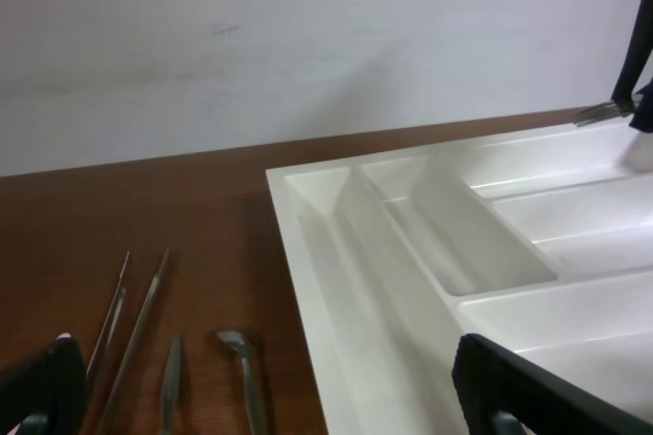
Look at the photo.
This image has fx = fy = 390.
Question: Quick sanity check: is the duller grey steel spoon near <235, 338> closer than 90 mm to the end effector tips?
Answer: no

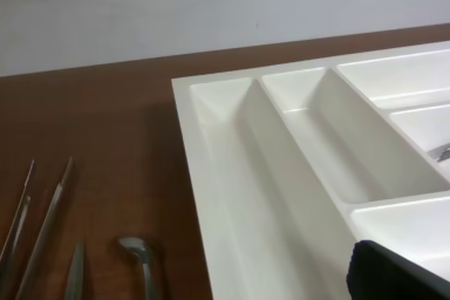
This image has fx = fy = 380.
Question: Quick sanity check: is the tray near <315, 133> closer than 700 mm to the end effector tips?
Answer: yes

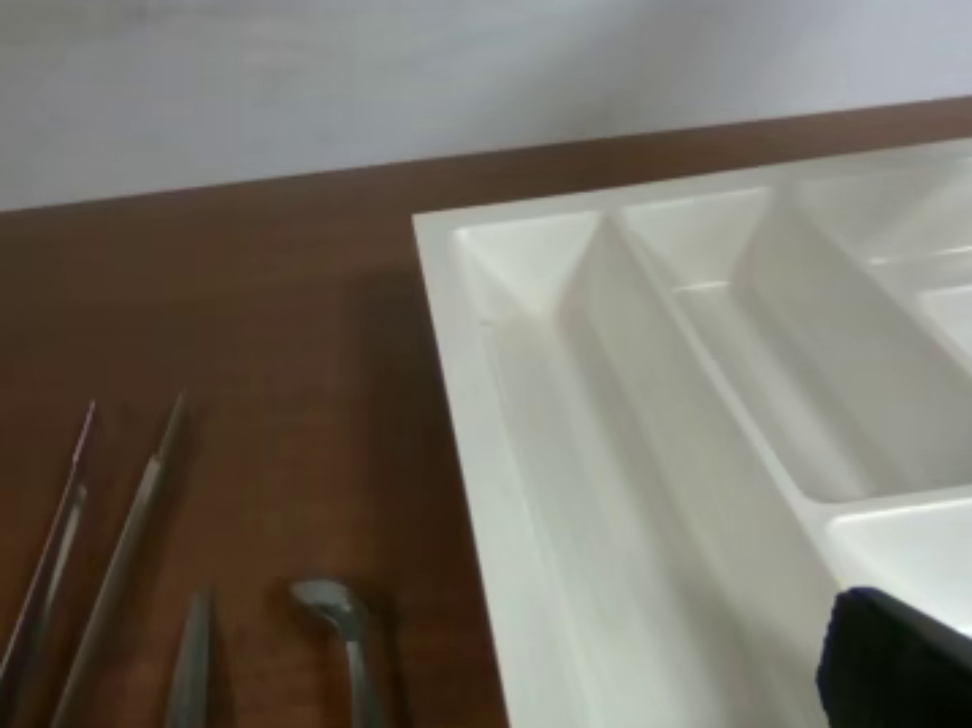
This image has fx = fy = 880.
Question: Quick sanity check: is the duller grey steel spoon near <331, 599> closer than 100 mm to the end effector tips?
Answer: no

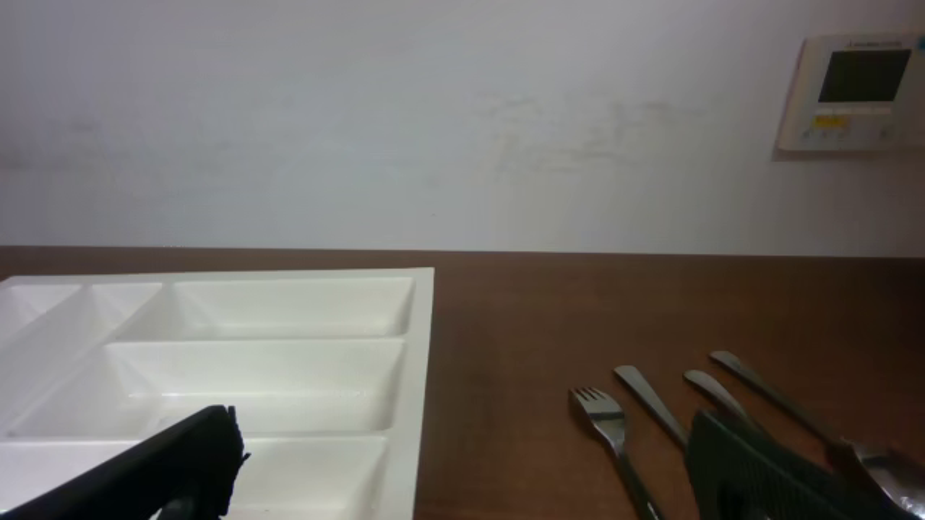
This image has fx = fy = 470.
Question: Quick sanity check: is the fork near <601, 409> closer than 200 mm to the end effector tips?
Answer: no

